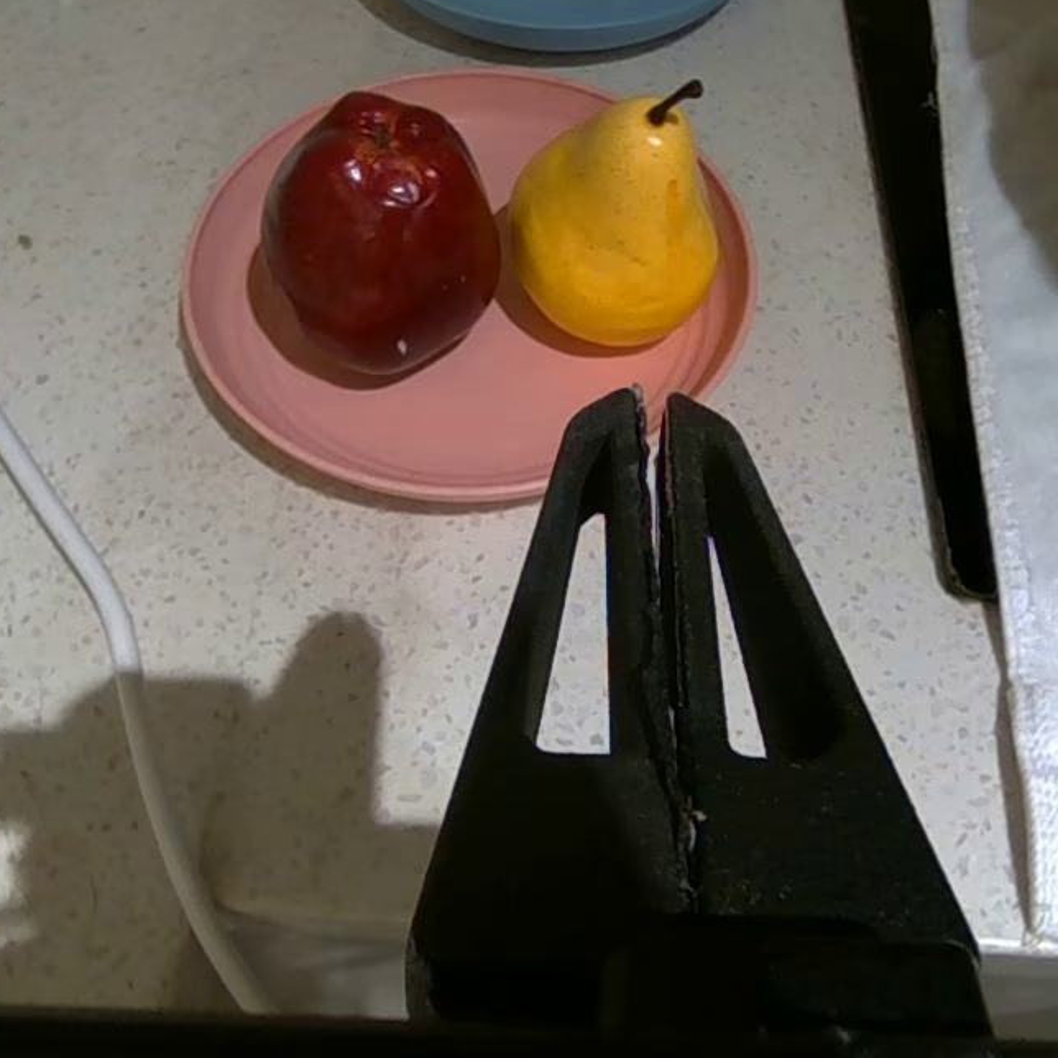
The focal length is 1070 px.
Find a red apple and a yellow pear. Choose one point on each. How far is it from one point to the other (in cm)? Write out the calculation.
Red apple: at (381, 250), depth ≈ 31.9 cm
Yellow pear: at (616, 250), depth ≈ 34.0 cm
Offset across the image ≈ 7.2 cm
Depth offset = 34.0 - 31.9 = 2.1 cm
Distance = √(offset across the image² + depth offset²) = √(7.2² + 2.1²) = 7.5 cm
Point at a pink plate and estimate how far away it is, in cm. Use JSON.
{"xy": [441, 436], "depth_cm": 35.9}
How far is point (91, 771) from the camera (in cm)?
30.5
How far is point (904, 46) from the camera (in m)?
0.472
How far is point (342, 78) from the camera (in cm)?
46.0
